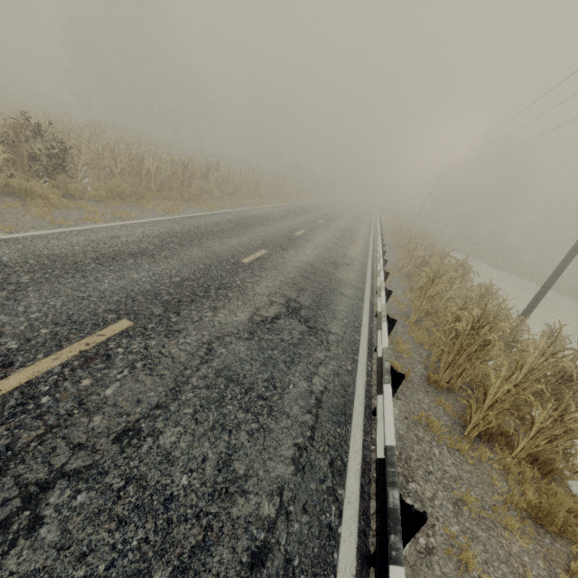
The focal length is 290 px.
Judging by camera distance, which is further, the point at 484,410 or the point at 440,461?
the point at 484,410

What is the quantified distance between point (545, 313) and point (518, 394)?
22.5m

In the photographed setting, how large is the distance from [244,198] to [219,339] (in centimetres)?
1672

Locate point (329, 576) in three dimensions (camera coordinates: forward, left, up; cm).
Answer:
(241, -33, -239)

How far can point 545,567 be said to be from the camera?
3.23 m

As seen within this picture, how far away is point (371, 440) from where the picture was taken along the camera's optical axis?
159 inches

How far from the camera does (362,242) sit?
58.4 ft

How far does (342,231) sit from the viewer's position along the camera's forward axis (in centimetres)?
1878

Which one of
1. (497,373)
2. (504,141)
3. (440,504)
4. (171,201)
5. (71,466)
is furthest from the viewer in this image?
(504,141)

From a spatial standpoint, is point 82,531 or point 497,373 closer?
point 82,531

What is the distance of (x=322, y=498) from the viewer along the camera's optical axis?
2.96m

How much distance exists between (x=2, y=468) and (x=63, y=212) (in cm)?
780

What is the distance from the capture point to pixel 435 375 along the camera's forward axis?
5.86m

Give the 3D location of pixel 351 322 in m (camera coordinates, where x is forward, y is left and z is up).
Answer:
(6.95, -1.51, -0.81)

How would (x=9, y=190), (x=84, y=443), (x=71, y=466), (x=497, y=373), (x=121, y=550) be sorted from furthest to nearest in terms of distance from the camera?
(x=9, y=190)
(x=497, y=373)
(x=84, y=443)
(x=71, y=466)
(x=121, y=550)

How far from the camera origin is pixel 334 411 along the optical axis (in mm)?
4121

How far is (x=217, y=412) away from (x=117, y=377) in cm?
123

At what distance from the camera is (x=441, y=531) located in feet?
10.6

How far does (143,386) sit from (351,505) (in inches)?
104

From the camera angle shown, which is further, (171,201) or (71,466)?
(171,201)
